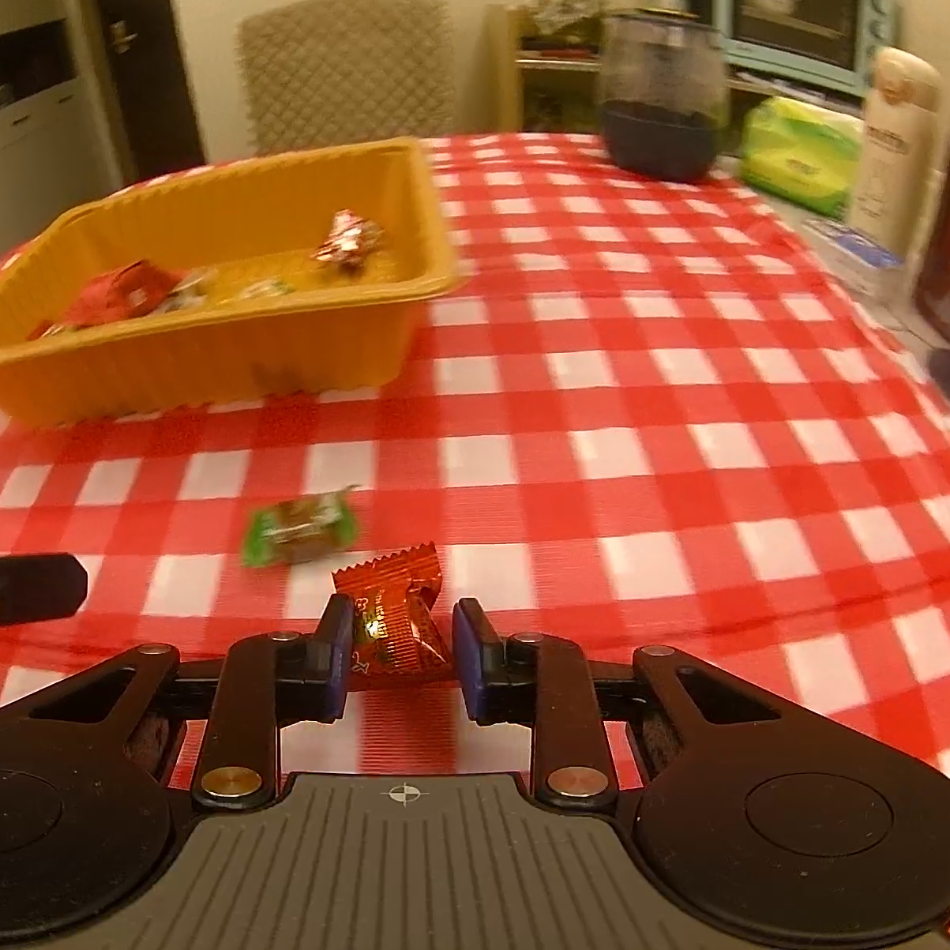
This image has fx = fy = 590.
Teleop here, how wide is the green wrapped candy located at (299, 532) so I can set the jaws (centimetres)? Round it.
2 centimetres.

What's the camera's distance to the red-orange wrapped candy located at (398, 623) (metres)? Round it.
0.13 metres.

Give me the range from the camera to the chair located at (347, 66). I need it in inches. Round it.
39 inches.

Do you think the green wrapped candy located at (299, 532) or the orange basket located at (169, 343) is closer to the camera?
The green wrapped candy.

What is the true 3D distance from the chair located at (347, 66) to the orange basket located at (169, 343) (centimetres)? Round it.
106 centimetres.

